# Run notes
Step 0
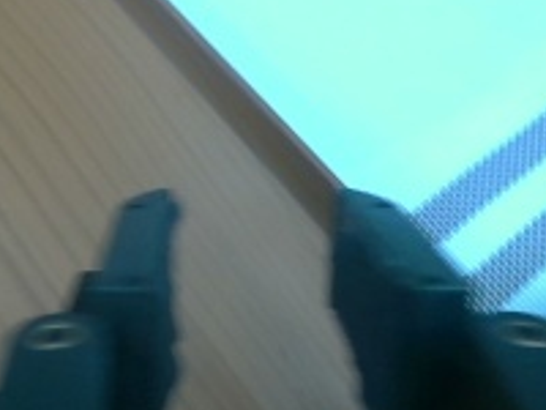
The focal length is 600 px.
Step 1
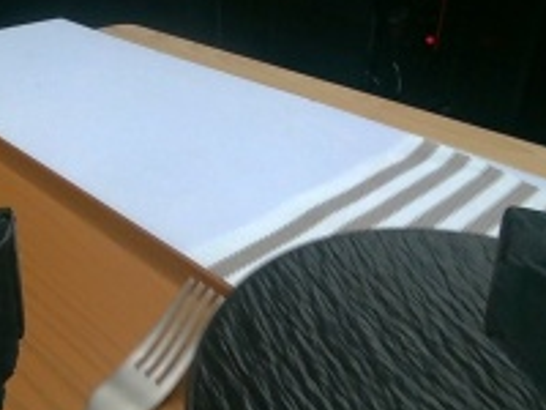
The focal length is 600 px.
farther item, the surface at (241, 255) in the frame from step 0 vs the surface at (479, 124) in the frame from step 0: The surface at (479, 124) in the frame from step 0
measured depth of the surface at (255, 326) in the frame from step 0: 153 mm
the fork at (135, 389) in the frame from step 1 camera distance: 220 mm
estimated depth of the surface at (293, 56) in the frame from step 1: 2000 mm
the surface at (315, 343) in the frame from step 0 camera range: 153 mm
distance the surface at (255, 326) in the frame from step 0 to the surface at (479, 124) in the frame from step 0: 97 mm
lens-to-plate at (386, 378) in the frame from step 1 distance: 219 mm
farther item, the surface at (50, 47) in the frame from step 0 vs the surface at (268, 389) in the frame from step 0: The surface at (50, 47) in the frame from step 0
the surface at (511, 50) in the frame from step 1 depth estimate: 1724 mm
